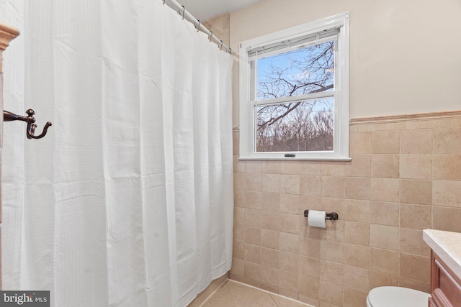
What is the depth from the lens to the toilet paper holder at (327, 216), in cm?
160.5
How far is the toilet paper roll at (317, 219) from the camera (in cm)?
160.1
